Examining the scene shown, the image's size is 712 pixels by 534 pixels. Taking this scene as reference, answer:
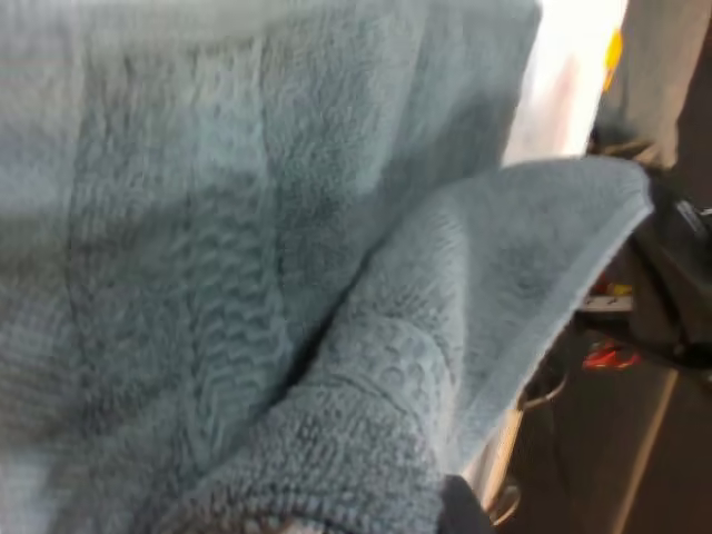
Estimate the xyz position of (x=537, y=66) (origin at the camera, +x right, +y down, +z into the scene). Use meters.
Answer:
(0.092, -0.117, 0.373)

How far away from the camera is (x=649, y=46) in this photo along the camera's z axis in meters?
0.838

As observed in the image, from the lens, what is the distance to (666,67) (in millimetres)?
866

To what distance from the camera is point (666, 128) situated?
882 millimetres

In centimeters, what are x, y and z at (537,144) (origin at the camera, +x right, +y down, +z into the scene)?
(10.7, -8.6, 43.3)

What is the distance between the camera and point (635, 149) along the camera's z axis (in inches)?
33.96

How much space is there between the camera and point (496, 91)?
21.6cm

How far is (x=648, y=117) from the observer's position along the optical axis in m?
0.869

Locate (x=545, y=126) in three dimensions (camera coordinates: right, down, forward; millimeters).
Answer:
(113, -99, 439)

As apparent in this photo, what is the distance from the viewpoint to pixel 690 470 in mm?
1069

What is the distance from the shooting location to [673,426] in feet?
3.482

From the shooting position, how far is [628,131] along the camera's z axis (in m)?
0.865
